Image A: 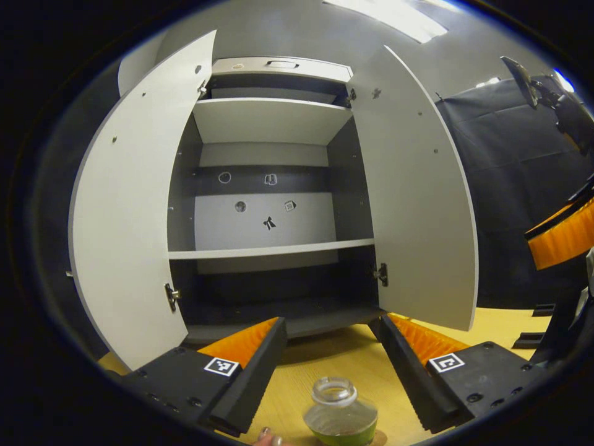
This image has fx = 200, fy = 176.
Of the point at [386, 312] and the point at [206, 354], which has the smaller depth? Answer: point at [206, 354]
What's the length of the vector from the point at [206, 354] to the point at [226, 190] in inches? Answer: 25.4
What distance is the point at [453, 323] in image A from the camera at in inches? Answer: 8.7
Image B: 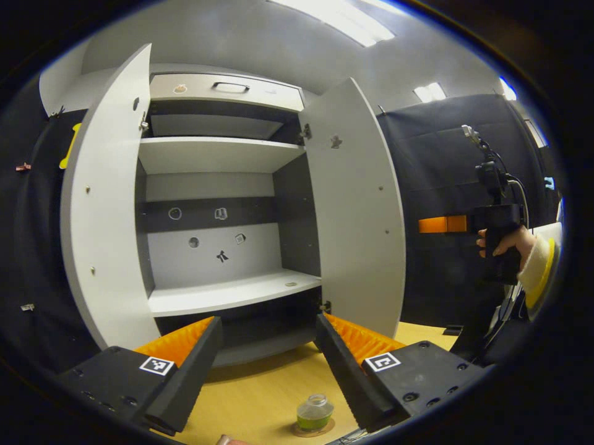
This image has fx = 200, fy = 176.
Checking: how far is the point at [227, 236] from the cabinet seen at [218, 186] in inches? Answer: 8.3
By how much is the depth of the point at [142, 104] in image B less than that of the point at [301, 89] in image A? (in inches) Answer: 12.0
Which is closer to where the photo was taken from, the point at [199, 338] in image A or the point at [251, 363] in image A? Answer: point at [251, 363] in image A
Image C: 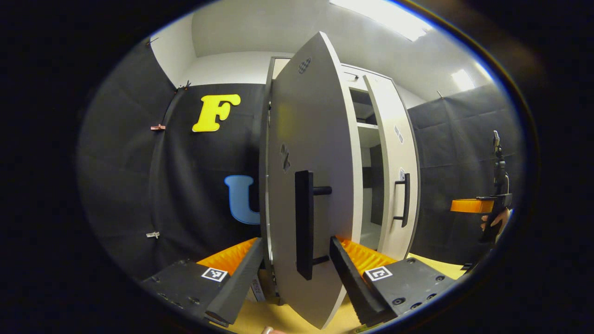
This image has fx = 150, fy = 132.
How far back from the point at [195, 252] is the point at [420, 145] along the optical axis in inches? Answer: 16.6
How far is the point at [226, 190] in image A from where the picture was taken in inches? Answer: 25.9
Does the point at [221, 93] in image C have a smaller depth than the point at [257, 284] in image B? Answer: Nope
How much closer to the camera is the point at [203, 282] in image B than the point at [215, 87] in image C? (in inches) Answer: 4.2
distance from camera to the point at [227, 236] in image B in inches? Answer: 26.8
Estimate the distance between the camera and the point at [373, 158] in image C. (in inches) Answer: 26.5
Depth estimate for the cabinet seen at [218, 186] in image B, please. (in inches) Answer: 26.6
